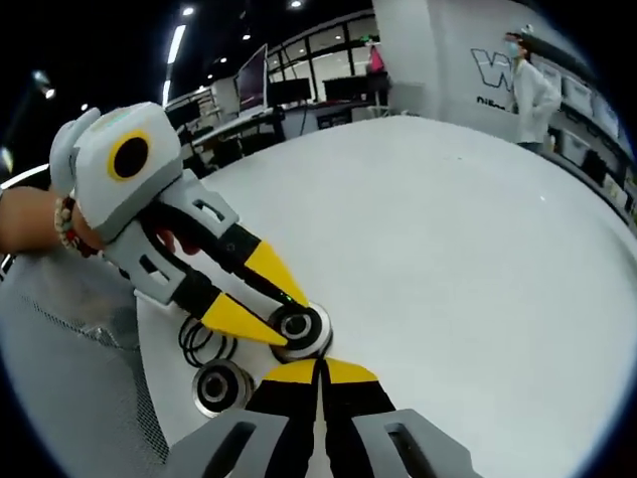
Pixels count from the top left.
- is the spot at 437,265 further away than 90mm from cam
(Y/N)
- Y
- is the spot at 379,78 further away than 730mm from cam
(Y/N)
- Y
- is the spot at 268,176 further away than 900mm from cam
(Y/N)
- N
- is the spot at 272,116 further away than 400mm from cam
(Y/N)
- Y
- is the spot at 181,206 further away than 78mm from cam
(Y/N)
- Y
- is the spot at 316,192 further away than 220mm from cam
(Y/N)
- Y
